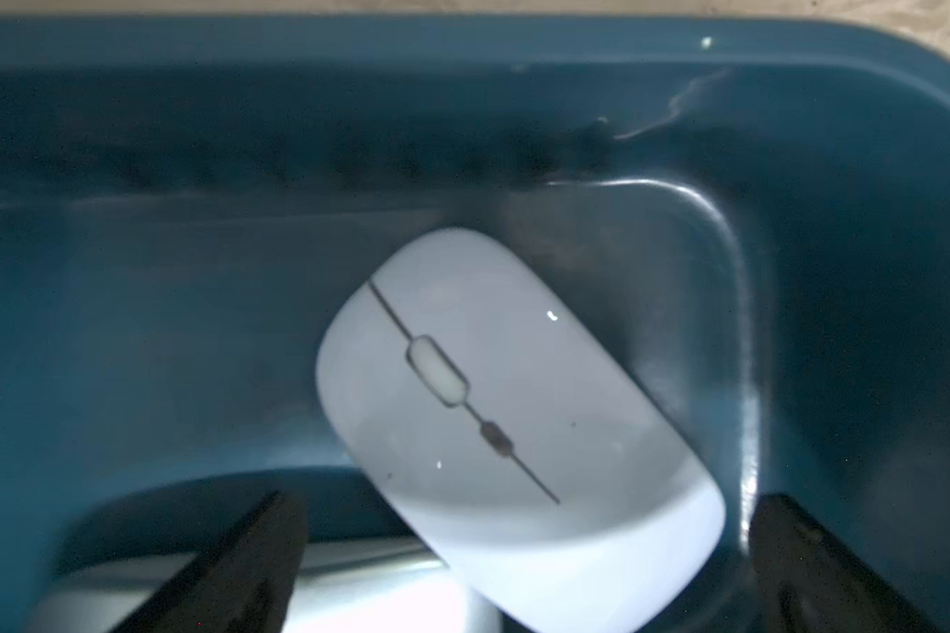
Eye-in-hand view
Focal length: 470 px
The left-right offset of the white mouse @ (496, 425) with respect to the end effector is 8 mm left.
The fingertips would draw level with the white mouse @ (496, 425) after a forward move of 13 mm.
